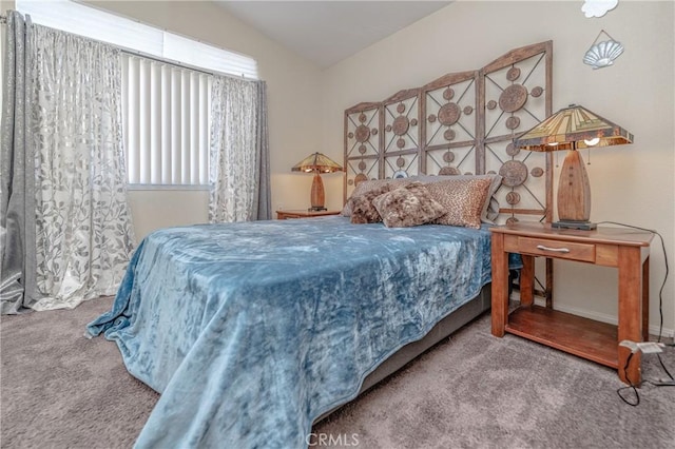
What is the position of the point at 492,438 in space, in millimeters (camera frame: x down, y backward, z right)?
(744, -1046, 536)

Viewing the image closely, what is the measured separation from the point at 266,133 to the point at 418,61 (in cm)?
180

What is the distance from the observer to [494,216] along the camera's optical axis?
244 cm

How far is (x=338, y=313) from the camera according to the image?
1054mm

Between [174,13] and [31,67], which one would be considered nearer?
[31,67]

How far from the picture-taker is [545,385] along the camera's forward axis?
52.9 inches

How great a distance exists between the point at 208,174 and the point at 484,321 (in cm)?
295

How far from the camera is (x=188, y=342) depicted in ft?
3.17

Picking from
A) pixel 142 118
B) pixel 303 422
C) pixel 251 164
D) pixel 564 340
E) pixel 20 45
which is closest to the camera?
pixel 303 422

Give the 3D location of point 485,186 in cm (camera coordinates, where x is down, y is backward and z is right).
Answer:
(-27, -214, 105)

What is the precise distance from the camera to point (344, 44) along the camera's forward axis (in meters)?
3.53

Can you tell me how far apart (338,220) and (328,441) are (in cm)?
164

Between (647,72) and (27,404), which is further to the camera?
(647,72)

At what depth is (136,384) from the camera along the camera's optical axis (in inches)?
52.9

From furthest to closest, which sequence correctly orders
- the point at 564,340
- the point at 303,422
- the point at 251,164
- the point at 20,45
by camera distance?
the point at 251,164
the point at 20,45
the point at 564,340
the point at 303,422

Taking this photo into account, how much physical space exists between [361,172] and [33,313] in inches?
122

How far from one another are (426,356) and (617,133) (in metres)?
1.46

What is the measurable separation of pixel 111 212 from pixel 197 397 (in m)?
2.47

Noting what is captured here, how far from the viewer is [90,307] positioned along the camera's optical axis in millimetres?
2287

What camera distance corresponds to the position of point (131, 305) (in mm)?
1825

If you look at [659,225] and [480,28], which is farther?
[480,28]

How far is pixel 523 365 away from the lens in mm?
1507

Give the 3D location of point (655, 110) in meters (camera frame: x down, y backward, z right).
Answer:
(-0.67, -1.77, 1.86)
